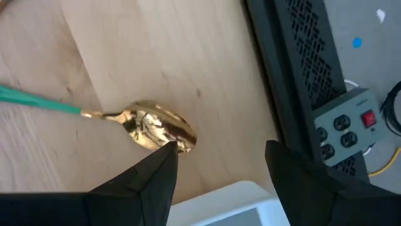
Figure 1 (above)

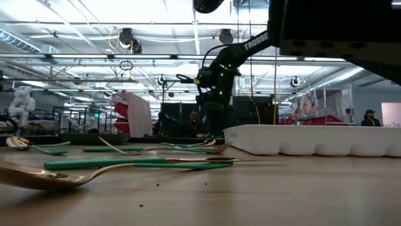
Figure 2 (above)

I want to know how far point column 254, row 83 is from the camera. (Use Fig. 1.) 136 mm
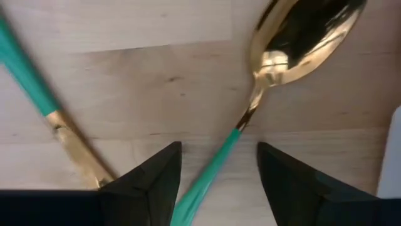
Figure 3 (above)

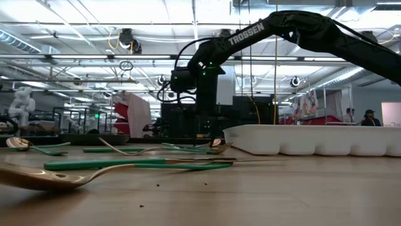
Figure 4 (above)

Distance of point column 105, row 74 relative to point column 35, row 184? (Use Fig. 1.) 91 mm
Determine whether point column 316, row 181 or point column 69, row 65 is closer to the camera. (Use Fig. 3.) Point column 316, row 181
